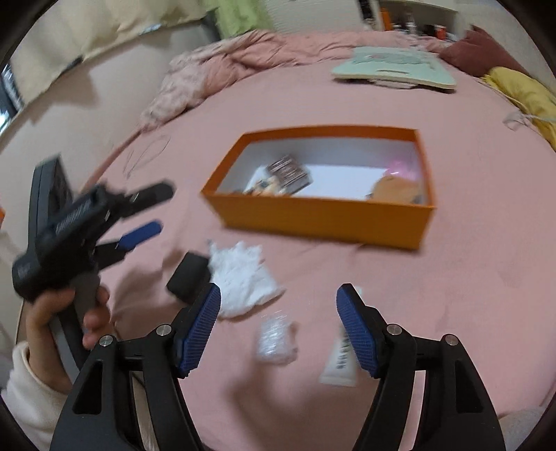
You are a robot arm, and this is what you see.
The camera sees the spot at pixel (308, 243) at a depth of 224 millimetres.
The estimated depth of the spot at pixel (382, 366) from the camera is 63 millimetres.
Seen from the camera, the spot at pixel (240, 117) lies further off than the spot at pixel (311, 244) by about 298 millimetres.
